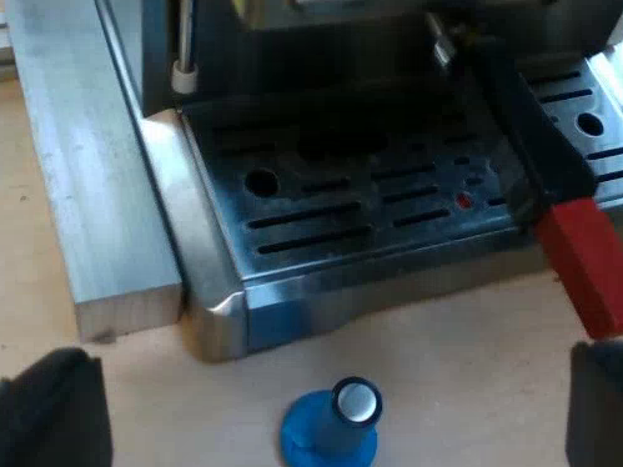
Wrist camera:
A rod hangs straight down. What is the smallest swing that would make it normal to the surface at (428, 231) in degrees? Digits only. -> 3
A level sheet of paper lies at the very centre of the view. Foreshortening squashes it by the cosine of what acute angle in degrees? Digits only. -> 32
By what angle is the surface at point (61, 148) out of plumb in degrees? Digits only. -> 89
